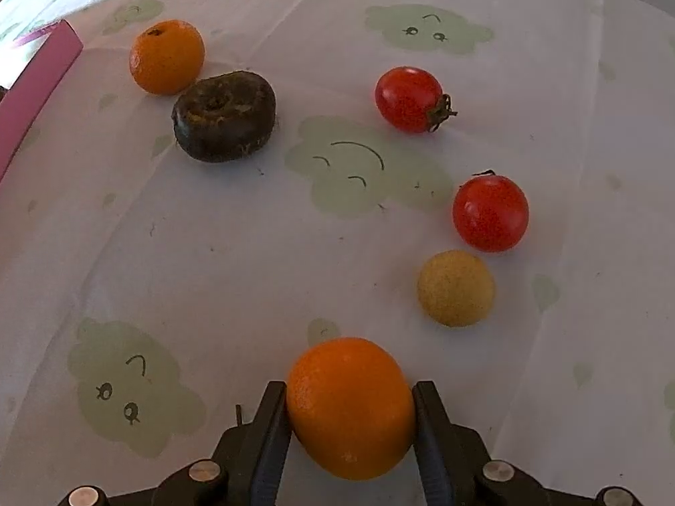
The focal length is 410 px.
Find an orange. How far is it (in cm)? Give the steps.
Pixel: (349, 394)
Edges: (297, 435), (405, 381)
Size in the image = √((405 − 297)² + (435 − 381)²) = 121 px
True size ≈ 3.2 cm
Distance from the camera = focal length × true size ÷ size in the image = 410 × 3.2 ÷ 121 = 10.8 cm
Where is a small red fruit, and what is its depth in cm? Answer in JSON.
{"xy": [412, 101], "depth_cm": 14.1}
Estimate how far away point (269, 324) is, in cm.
13.6
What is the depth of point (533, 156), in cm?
14.8
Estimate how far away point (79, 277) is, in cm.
15.0
